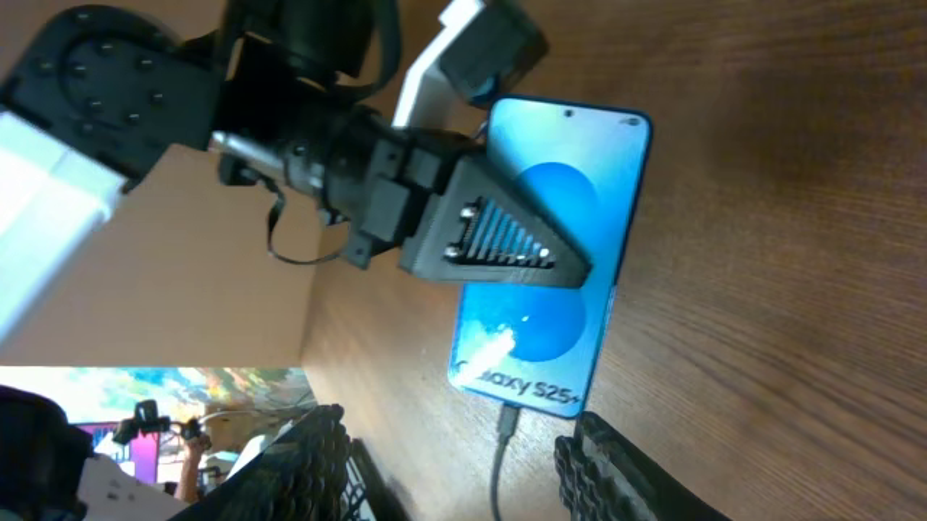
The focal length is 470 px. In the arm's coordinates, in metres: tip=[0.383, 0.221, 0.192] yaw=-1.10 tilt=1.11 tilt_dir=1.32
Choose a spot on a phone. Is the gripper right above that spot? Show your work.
Phone: pixel (571, 146)
Going straight down, the gripper lands at: (846, 393)
Gap right in the image ≈ -0.055 m
Gap up in the image ≈ 0.110 m
Image right, in the arm's axes = (cos(yaw), sin(yaw)) = (cos(-1.10), sin(-1.10)) = (0.454, -0.891)
Image up, in the arm's axes = (-sin(yaw), cos(yaw)) = (0.891, 0.454)
Move = gap right · image right + gap up · image up = -0.055 · (0.454, -0.891) + 0.110 · (0.891, 0.454) = (0.073, 0.099) m
Target = tip + move = (0.383, 0.221) + (0.073, 0.099) = (0.456, 0.320) m
Distance to move = √(0.073² + 0.099²) = 0.123 m
Lined up (within 0.02 m)? 0.123 ≥ 0.02, so no
